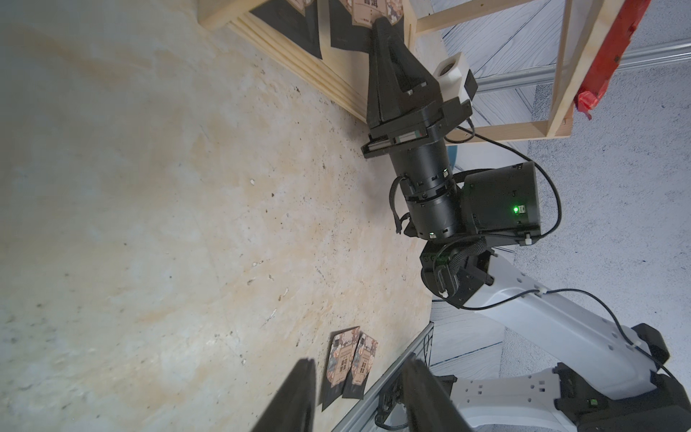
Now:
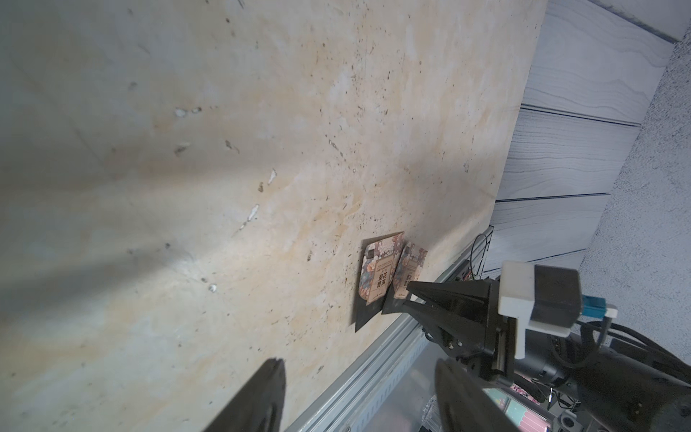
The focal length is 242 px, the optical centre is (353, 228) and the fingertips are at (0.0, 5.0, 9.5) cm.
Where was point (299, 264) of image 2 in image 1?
[291, 348]
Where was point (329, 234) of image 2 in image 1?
[311, 327]
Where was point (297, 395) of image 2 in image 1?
out of view
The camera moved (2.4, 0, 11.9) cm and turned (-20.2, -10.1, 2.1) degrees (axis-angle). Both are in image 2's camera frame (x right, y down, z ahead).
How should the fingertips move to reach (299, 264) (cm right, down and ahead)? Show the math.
Same point in image 1: (291, 348)
Lens distortion: small
Without the rotation = (291, 348) rotated by (20.2, 10.1, -2.1) degrees = (342, 253)
Shift in x = 342 - 299 = 43 px
Pixels from centre = 342 - 353 = -11 px
Depth = (focal length * move right - pixels from centre * move ahead) / shift = (242 * 2.4 - (-11) * 11.9) / 43 = (580.8 - (-130.9)) / 43 = 711.7 / 43 = 16.6 cm
Right of the camera ~ -3.7 cm
Down from the camera ~ 2.3 cm
From the fingertips = (right, down, depth) - fingertips = (-3.7, 2.3, 16.6) - (0.0, 5.0, 9.5) = (-3.7, -2.7, 7.1) cm
Between the fingers? no
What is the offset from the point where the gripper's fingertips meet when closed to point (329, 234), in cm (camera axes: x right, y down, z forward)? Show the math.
Same point in image 1: (311, 327)
Lens distortion: small
Without the rotation = (311, 327) rotated by (20.2, 10.1, -2.1) degrees = (358, 236)
Shift in x = 358 - 329 = 29 px
Pixels from centre = 358 - 353 = 5 px
Depth = (focal length * move right - pixels from centre * move ahead) / shift = (242 * 2.4 - 5 * 11.9) / 29 = (580.8 - 59.5) / 29 = 521.3 / 29 = 18.0 cm
Right of the camera = (x - centre x) * depth / focal length = (329 - 353) * 18.0 / 242 = -1.8 cm
Down from the camera = (y - centre y) * depth / focal length = (234 - 228) * 18.0 / 242 = 0.4 cm
From the fingertips = (right, down, depth) - fingertips = (-1.8, 0.4, 18.0) - (0.0, 5.0, 9.5) = (-1.8, -4.6, 8.5) cm
Between the fingers? no
